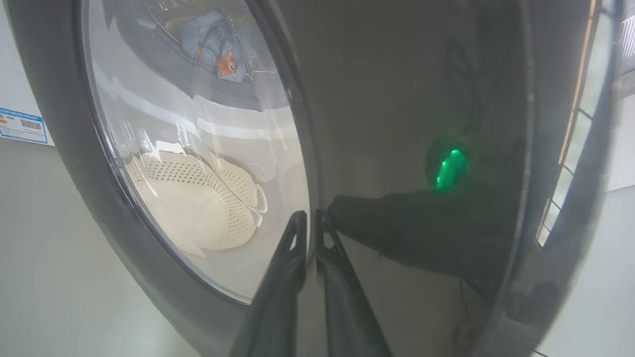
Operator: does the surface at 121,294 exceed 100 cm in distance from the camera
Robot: no
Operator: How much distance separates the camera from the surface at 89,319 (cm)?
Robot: roughly 44.4 cm
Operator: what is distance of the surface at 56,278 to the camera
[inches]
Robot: roughly 17.2 in
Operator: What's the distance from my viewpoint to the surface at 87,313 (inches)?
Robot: roughly 17.5 in
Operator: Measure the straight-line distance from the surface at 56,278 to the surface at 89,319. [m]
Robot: roughly 0.102 m
